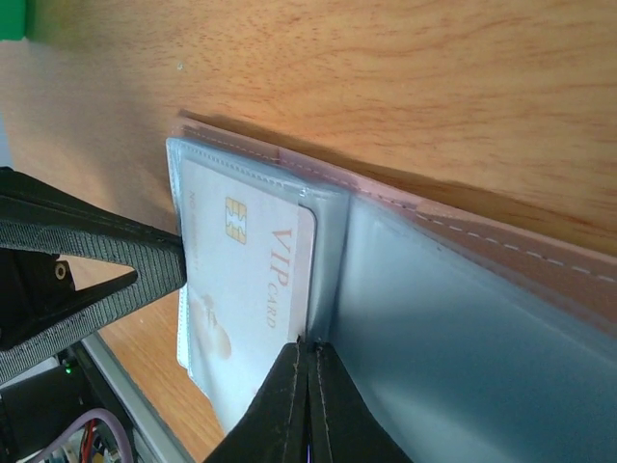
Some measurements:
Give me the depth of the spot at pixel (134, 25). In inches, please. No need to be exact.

6

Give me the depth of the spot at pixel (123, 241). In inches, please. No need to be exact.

5

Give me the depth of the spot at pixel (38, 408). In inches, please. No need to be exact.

12

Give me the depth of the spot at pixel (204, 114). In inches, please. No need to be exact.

5

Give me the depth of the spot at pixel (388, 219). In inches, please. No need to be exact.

3

